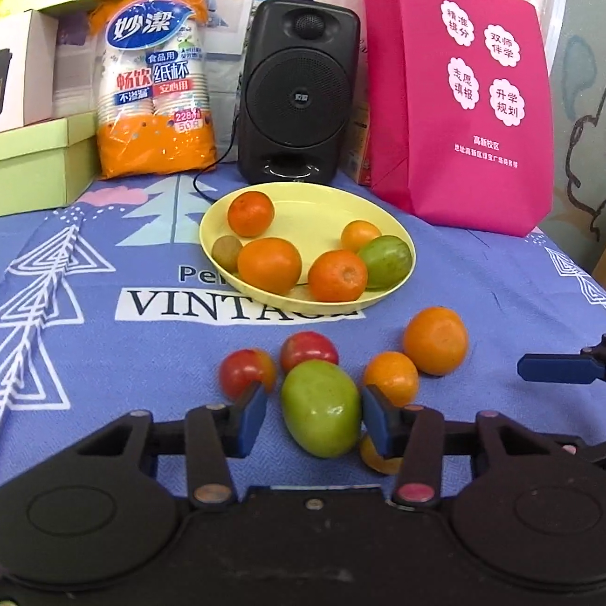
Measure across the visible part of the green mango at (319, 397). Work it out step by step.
Actual size ~ 4.4 cm
Endpoints: (318, 359), (322, 458)
Apparent size = sqrt((322 - 318)**2 + (458 - 359)**2) = 99 px
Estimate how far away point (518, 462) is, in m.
0.062
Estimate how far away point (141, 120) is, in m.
0.320
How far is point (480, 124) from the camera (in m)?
0.370
